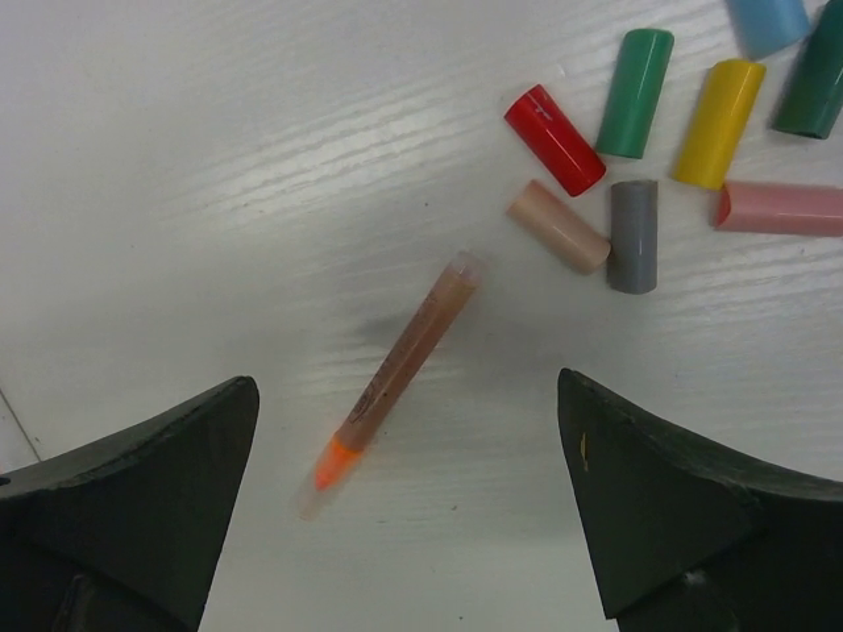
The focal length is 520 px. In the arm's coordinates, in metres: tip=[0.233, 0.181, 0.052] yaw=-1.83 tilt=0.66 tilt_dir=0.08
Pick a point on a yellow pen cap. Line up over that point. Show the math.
Yellow pen cap: pixel (733, 82)
Spot straight below the gripper: (425, 360)
Gap right in the picture ≈ 0.080 m
Gap up in the picture ≈ 0.080 m
Picture right, in the arm's axes = (cos(yaw), sin(yaw)) = (cos(-1.83), sin(-1.83)) = (-0.256, -0.967)
Picture up, in the arm's axes = (-sin(yaw), cos(yaw)) = (0.967, -0.256)
Move = gap right · picture right + gap up · picture up = 0.080 · (-0.256, -0.967) + 0.080 · (0.967, -0.256) = (0.057, -0.098) m
Goal = tip + move = (0.233, 0.181) + (0.057, -0.098) = (0.290, 0.083) m
Distance to move = √(0.057² + (-0.098)²) = 0.113 m
Already lined up (within 0.02 m)? 0.113 ≥ 0.02, so no
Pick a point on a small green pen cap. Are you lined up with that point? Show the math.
Small green pen cap: pixel (648, 46)
Spot straight below the gripper: (425, 360)
Gap right in the picture ≈ 0.059 m
Gap up in the picture ≈ 0.089 m
Picture right, in the arm's axes = (cos(yaw), sin(yaw)) = (cos(-1.83), sin(-1.83)) = (-0.256, -0.967)
Picture up, in the arm's axes = (-sin(yaw), cos(yaw)) = (0.967, -0.256)
Move = gap right · picture right + gap up · picture up = 0.059 · (-0.256, -0.967) + 0.089 · (0.967, -0.256) = (0.071, -0.080) m
Goal = tip + move = (0.233, 0.181) + (0.071, -0.080) = (0.304, 0.101) m
Distance to move = √(0.071² + (-0.080)²) = 0.107 m
Lined up (within 0.02 m)? 0.107 ≥ 0.02, so no
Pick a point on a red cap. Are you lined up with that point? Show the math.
Red cap: pixel (534, 115)
Spot straight below the gripper: (425, 360)
Gap right in the picture ≈ 0.032 m
Gap up in the picture ≈ 0.074 m
Picture right, in the arm's axes = (cos(yaw), sin(yaw)) = (cos(-1.83), sin(-1.83)) = (-0.256, -0.967)
Picture up, in the arm's axes = (-sin(yaw), cos(yaw)) = (0.967, -0.256)
Move = gap right · picture right + gap up · picture up = 0.032 · (-0.256, -0.967) + 0.074 · (0.967, -0.256) = (0.063, -0.050) m
Goal = tip + move = (0.233, 0.181) + (0.063, -0.050) = (0.296, 0.131) m
Distance to move = √(0.063² + (-0.050)²) = 0.080 m
Lined up (within 0.02 m)? 0.080 ≥ 0.02, so no
